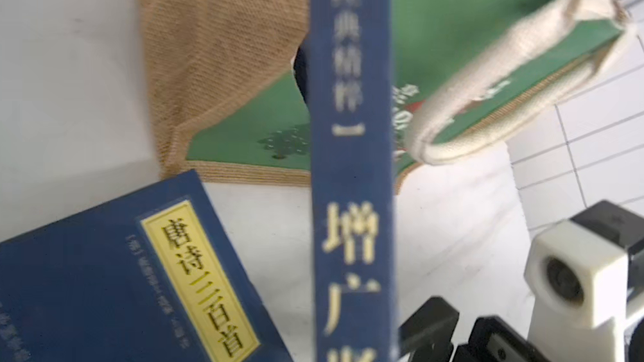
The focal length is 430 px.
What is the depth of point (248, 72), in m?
0.212
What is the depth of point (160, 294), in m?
0.218
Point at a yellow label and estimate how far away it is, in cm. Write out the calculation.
Location: (174, 230)
Edge pixels: (180, 300), (226, 277)
Apparent size = √((226 - 180)² + (300 - 277)²) = 51 px
Physical size ≈ 2.8 cm
Distance = focal length · physical size / apparent size = 430 · 2.8 / 51 = 23.6 cm
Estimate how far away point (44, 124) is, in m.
0.222
